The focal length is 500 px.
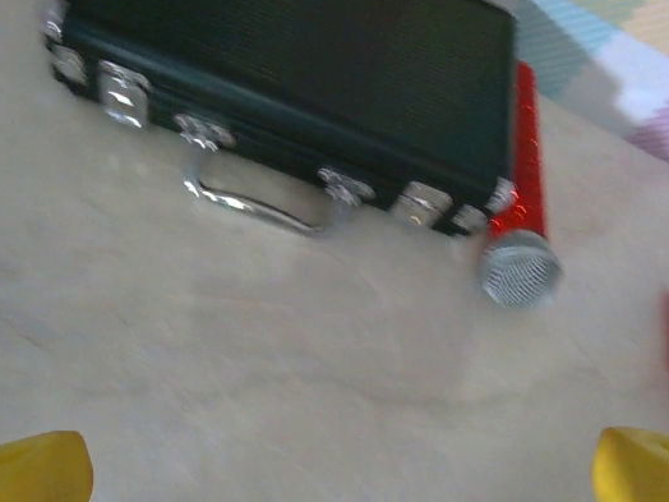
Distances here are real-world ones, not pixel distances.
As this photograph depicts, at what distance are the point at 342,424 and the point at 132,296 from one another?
0.139 meters

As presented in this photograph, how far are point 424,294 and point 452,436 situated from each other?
0.093 m

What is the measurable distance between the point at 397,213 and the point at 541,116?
22.5 cm

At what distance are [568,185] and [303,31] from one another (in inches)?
10.52

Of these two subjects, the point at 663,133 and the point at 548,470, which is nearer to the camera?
the point at 548,470

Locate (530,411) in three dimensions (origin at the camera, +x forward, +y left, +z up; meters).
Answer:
(0.325, -0.129, -0.106)

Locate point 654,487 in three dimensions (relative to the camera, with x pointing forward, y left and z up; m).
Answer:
(0.076, -0.050, -0.037)

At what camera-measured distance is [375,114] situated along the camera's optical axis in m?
0.312

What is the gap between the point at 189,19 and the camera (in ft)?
0.992

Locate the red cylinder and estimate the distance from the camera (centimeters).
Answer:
(525,152), 38.4 centimeters

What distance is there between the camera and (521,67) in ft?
1.425

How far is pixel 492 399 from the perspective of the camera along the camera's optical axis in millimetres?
320

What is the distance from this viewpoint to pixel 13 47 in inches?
13.02

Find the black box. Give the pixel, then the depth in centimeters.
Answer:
[305,63], 31.5 centimeters

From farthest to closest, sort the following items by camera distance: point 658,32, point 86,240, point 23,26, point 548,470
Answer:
point 658,32
point 23,26
point 548,470
point 86,240

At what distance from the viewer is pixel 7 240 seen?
0.273 meters

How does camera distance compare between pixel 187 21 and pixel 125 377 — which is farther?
pixel 187 21

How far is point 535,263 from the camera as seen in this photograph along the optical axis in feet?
1.076

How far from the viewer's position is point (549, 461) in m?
0.312
